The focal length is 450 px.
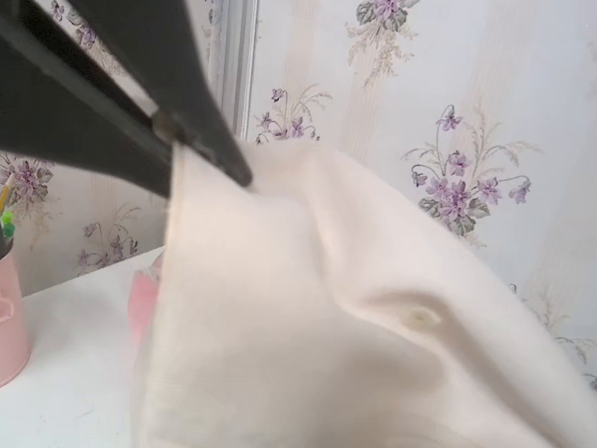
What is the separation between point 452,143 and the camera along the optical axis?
0.57m

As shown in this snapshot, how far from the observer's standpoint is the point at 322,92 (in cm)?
63.7

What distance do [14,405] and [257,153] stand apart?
35.6 cm

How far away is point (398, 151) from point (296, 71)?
0.17 meters

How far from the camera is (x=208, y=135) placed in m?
0.09

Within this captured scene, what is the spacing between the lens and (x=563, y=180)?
1.704 feet

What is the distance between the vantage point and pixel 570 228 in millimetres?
524

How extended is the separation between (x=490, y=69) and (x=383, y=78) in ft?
0.36

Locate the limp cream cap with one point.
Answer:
(319, 376)

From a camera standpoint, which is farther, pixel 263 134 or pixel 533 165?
pixel 263 134

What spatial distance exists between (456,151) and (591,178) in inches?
4.49

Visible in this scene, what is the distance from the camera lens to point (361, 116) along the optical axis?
61.6cm

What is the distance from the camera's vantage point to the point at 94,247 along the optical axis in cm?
60.8

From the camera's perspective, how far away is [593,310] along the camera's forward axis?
0.53 m

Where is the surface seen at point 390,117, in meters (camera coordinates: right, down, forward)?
(0.100, -0.117, 0.597)

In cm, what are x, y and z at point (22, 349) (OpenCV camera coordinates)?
(-25.2, 10.9, 36.9)

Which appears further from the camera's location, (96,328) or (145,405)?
(96,328)

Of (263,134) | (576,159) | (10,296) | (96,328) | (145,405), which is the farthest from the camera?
(263,134)
